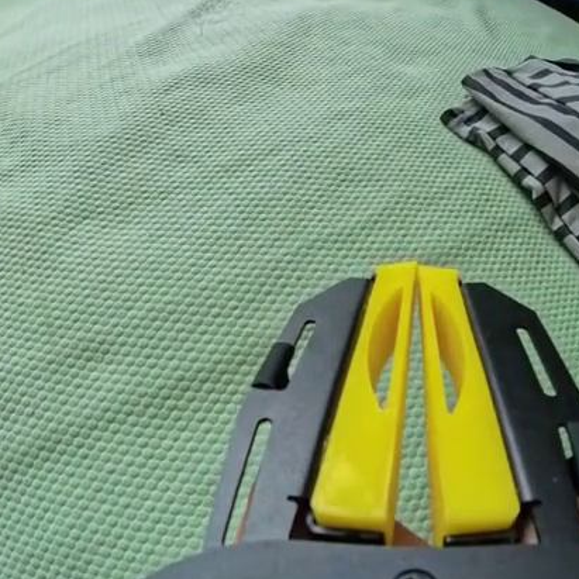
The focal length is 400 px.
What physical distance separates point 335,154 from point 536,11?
2.589 feet

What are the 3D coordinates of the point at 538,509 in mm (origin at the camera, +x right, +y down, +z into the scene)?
(41, 39, 52)

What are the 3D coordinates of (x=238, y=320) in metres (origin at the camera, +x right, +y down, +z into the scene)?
(-0.033, 0.019, 0.259)

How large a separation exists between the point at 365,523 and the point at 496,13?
875 millimetres

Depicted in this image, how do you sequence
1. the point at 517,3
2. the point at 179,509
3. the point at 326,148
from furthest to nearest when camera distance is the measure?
the point at 517,3 → the point at 326,148 → the point at 179,509

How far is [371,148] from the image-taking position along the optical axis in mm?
334

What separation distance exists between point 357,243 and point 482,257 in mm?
97

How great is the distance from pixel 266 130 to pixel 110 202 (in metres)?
0.149

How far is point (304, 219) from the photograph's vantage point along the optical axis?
11.77 inches

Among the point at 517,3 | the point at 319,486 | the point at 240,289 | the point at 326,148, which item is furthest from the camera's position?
the point at 517,3

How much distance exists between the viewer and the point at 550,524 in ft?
0.162

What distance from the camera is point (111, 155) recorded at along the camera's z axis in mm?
338

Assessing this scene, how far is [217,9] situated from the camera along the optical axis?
1.660 ft

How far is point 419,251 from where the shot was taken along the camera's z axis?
280mm

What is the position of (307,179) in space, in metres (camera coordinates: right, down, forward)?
(0.012, -0.089, 0.318)

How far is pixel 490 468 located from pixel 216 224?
0.872 feet

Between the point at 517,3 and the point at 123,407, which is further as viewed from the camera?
the point at 517,3

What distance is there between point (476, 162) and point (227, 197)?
0.217m

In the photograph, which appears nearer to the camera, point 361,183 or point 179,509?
point 179,509

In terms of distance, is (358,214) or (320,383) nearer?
(320,383)

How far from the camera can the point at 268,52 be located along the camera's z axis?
0.430 meters

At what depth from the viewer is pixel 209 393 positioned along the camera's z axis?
23.7 centimetres

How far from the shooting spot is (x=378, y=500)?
0.063 metres
